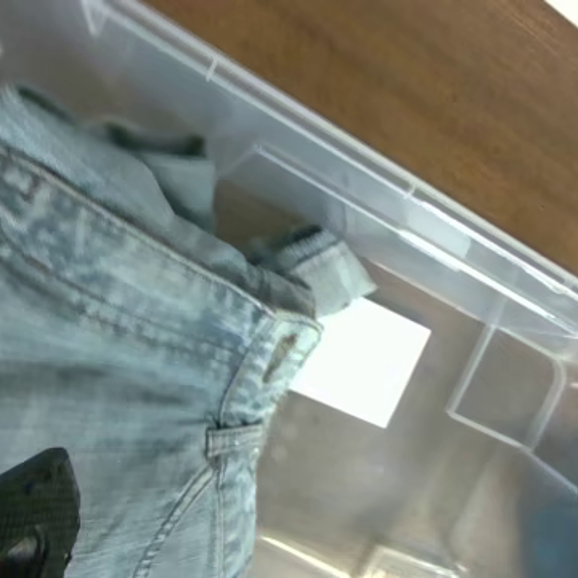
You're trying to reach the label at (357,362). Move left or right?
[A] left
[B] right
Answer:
B
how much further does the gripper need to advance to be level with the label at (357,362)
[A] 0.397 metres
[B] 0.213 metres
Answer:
B
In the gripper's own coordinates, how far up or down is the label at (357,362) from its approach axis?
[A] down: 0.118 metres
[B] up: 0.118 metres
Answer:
A
